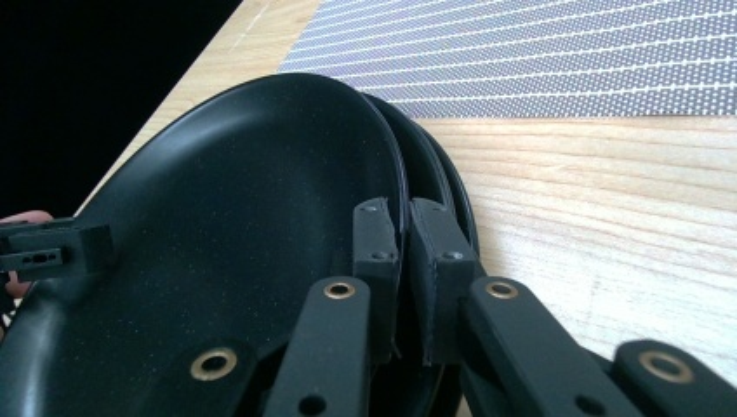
point [49, 318] further than 90 mm from cam
True or false? True.
From the camera, how far is point [294, 169]? 188 mm.
From this vantage point, how far off is point [492, 122]? 175 mm.
Looking at this photo, what's the depth of point [609, 350]? 110 mm.
What's the range from the camera to point [442, 193]? 108 mm.
